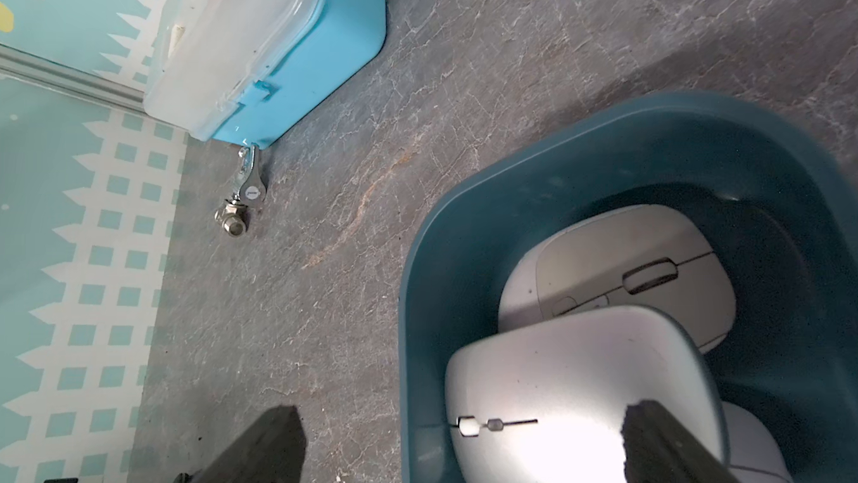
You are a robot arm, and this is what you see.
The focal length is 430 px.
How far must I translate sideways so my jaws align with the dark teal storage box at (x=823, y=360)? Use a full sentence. Measured sideways from the fingers, the position of the dark teal storage box is 0.118m to the right.
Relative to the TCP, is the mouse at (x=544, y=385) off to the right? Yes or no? Yes.
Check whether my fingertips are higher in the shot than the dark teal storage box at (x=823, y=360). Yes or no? No.
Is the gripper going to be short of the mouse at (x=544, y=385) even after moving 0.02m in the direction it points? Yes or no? Yes.
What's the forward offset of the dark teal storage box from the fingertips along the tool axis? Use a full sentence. The approach-axis offset between the TCP and the dark teal storage box is 0.041m.
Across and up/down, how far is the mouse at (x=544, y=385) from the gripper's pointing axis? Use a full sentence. To center the mouse at (x=544, y=385) on the tool axis, the gripper moves 0.027m to the right and 0.030m down.
